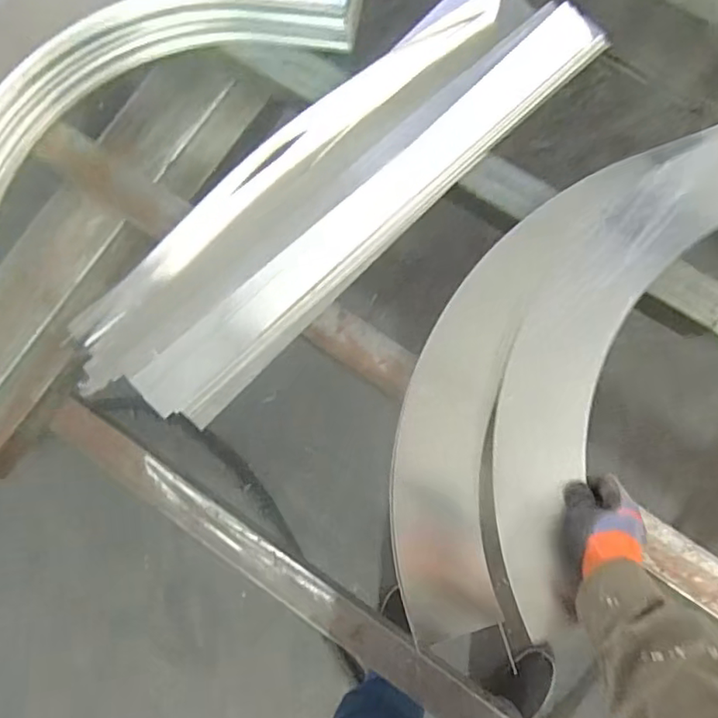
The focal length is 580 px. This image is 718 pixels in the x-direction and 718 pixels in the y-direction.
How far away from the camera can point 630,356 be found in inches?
51.24

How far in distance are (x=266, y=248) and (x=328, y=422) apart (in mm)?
618

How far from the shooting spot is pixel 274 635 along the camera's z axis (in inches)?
49.21

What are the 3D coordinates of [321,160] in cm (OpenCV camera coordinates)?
(-4.9, -25.5, 81.6)

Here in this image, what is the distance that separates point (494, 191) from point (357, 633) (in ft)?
2.04

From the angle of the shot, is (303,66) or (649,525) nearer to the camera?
(649,525)

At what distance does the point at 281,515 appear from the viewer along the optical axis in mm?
1378

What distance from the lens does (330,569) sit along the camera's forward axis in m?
1.34

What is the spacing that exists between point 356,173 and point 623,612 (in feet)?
2.09

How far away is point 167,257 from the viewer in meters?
0.80

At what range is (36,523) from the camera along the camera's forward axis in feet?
4.57

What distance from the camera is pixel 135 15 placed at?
2.588 feet

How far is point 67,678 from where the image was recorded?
127.2cm

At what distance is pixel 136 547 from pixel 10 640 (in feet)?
1.30

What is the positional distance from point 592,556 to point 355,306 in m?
0.98

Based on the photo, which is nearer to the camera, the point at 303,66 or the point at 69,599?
the point at 303,66

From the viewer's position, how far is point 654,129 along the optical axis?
1.52 metres

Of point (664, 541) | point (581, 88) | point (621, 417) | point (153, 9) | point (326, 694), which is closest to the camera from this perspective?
point (664, 541)

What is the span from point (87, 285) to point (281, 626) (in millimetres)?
833

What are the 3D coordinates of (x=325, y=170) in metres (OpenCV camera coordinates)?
(-0.045, -0.245, 0.822)

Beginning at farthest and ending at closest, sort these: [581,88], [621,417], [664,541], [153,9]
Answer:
[581,88], [621,417], [153,9], [664,541]

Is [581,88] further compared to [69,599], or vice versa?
[581,88]

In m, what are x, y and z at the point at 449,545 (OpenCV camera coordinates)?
(0.196, 0.410, 1.216)
